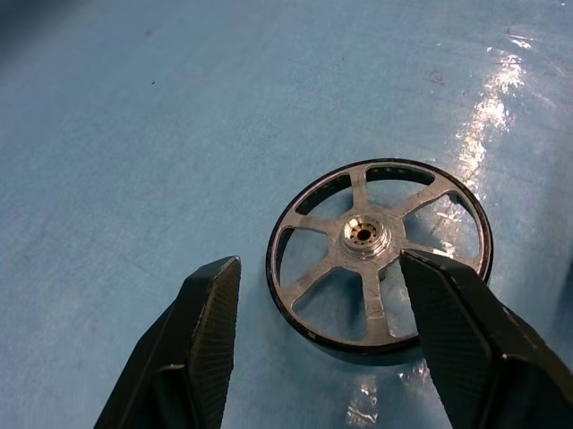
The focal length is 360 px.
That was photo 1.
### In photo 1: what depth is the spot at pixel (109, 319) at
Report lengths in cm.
15.5

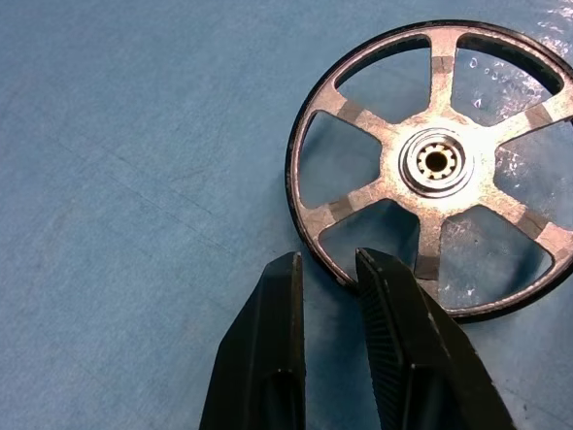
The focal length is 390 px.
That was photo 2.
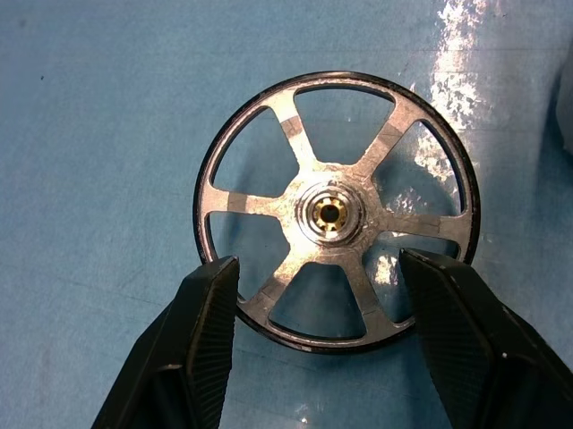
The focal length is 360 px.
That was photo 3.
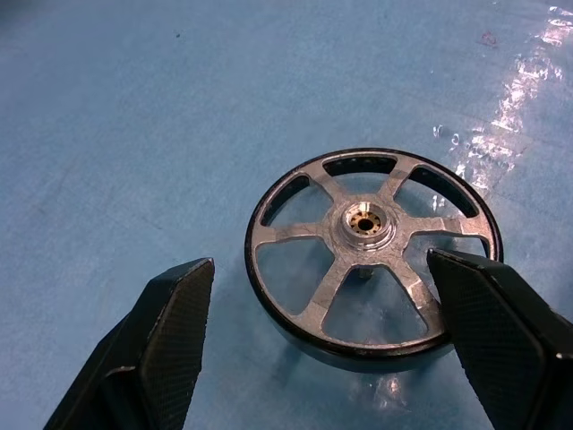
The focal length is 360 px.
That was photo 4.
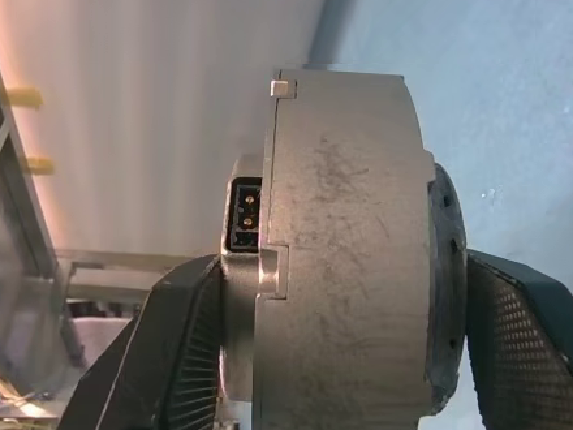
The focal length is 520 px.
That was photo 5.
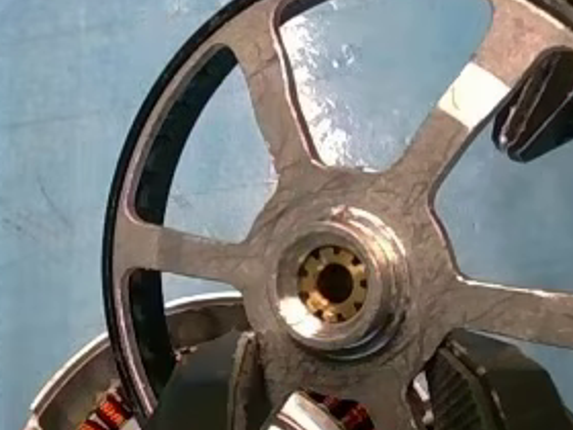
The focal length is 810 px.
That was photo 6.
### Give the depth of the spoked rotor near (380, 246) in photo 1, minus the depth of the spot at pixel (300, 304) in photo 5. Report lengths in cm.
4.3

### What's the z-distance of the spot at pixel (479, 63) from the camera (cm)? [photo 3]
12.4

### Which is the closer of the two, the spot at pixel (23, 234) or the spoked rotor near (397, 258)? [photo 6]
spoked rotor near (397, 258)

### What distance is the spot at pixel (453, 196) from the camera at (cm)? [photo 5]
9.8

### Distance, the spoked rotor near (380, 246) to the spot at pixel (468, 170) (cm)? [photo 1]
7.1

